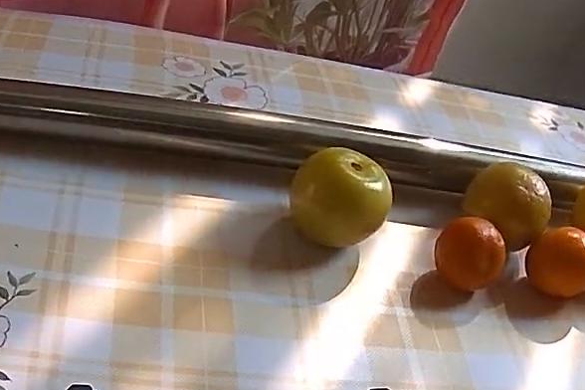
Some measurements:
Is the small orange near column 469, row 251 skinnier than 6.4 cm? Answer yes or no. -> yes
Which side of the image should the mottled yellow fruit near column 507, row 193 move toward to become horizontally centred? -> left
